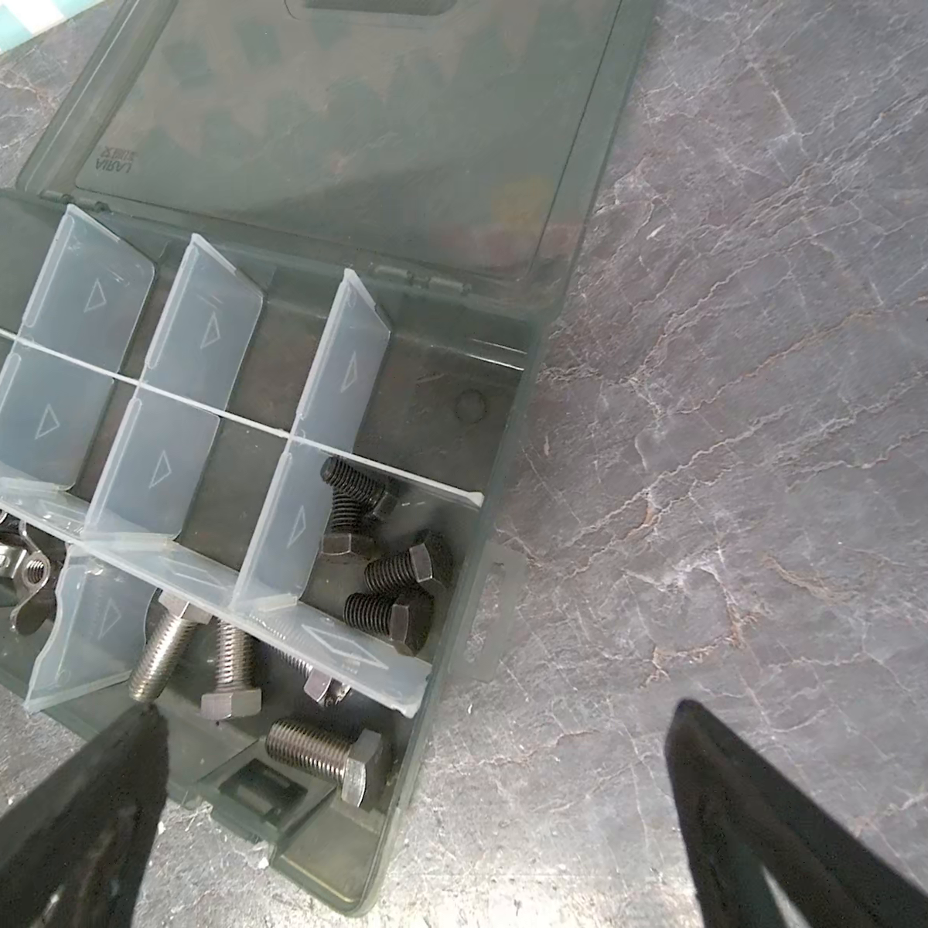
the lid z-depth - 26.9 centimetres
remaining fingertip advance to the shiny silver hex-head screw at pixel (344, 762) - 6.6 centimetres
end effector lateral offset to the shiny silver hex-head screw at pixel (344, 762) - left 2.6 centimetres
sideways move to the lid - left 0.7 centimetres
